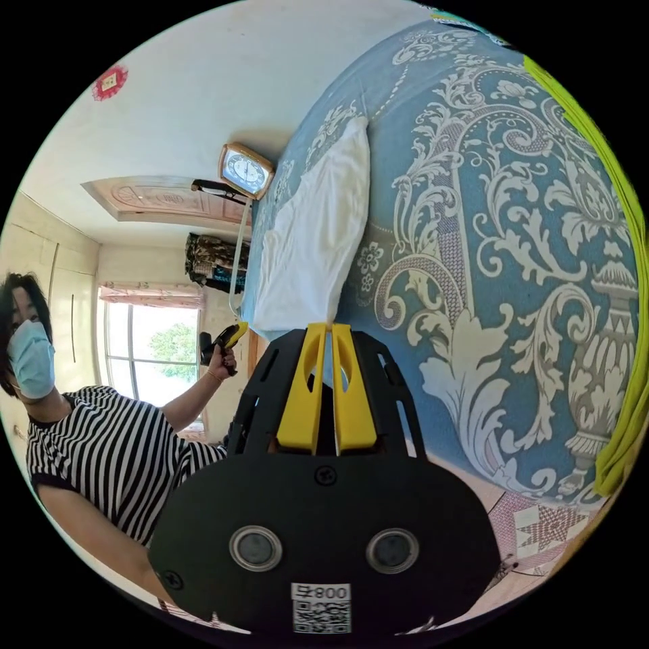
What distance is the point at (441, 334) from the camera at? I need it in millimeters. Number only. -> 135
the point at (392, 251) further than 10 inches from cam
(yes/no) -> no
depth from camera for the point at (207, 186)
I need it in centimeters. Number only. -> 112.2
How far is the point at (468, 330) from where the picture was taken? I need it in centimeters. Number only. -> 11.6
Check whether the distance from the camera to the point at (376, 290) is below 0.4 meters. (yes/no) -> yes
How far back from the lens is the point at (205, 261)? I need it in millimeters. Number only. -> 2214
